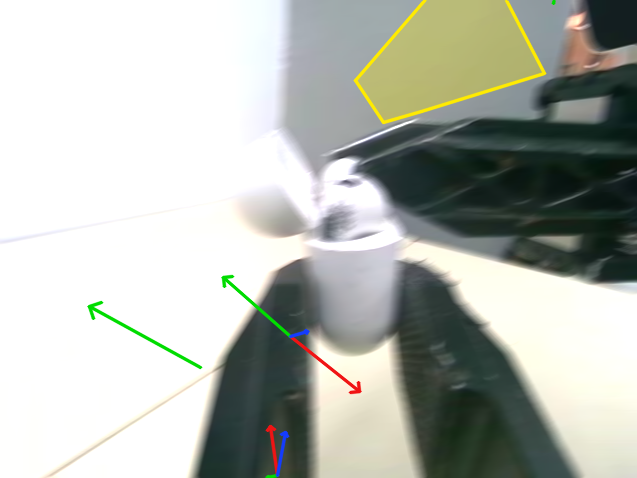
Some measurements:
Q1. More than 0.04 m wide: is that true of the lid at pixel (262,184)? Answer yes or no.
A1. no

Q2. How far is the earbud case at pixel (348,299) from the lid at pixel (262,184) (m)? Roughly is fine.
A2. approx 0.03 m

